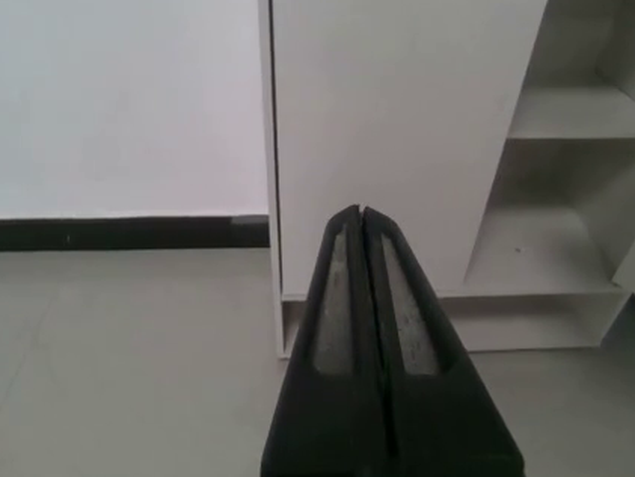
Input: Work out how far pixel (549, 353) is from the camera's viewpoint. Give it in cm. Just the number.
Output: 85.9
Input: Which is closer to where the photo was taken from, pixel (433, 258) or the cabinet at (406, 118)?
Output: cabinet at (406, 118)
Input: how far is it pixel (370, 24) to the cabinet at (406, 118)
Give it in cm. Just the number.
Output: 11.1
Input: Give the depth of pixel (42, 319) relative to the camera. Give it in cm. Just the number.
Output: 85.2
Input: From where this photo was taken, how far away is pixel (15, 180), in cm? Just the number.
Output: 88.4
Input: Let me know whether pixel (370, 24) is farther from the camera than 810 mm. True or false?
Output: False
